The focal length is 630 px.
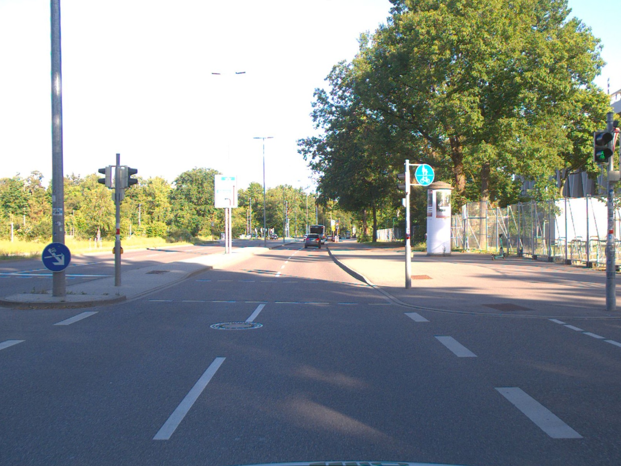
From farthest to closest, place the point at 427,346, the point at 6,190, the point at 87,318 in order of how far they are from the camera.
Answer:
the point at 6,190 > the point at 87,318 > the point at 427,346

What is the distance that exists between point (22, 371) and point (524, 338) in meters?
6.53

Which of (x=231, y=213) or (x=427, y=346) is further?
(x=231, y=213)

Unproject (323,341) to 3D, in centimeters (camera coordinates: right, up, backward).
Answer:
(18, -145, -873)

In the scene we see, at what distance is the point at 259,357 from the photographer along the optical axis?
304 inches

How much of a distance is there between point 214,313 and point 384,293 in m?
5.98

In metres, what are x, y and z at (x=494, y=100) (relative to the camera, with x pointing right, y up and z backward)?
(12.16, 8.35, -41.13)

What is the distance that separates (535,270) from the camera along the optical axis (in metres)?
22.6

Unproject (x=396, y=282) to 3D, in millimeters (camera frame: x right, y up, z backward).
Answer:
(2702, -1500, -19741)

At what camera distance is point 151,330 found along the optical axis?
9.94 m

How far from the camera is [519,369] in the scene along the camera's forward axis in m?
6.96

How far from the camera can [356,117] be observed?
67.6 metres

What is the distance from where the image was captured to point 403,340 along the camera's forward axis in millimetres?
8784

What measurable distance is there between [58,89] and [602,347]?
11.3 m

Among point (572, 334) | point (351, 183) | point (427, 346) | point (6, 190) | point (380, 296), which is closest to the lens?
point (427, 346)

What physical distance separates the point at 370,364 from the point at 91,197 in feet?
232

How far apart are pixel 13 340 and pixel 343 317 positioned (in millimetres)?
5369

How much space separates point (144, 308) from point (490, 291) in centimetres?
847

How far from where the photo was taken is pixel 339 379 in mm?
6521

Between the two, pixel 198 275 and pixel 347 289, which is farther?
pixel 198 275

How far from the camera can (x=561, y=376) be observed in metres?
6.56

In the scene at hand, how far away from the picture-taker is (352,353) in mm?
7959

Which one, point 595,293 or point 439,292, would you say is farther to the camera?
point 439,292
